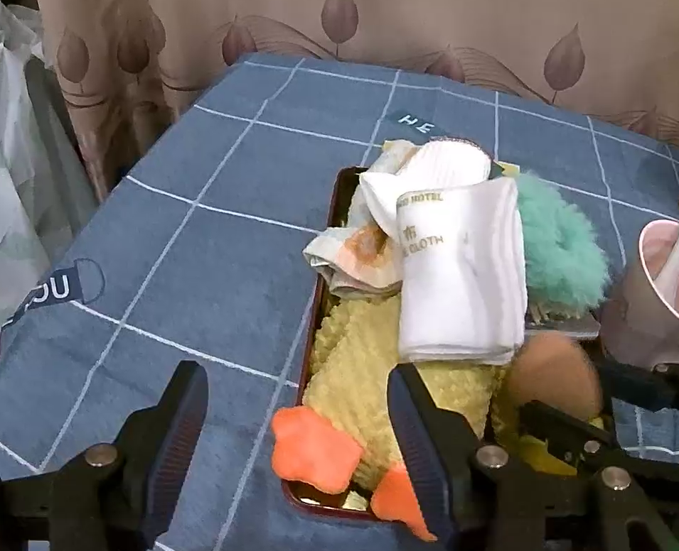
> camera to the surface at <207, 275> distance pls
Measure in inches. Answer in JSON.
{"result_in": 12.2}
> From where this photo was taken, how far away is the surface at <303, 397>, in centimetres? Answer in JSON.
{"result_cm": 20.5}
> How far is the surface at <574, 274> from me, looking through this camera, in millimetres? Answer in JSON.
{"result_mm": 202}
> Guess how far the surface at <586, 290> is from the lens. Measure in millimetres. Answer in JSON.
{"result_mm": 202}
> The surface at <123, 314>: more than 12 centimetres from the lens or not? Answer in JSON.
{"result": true}
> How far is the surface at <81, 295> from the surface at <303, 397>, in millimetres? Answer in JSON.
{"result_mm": 199}
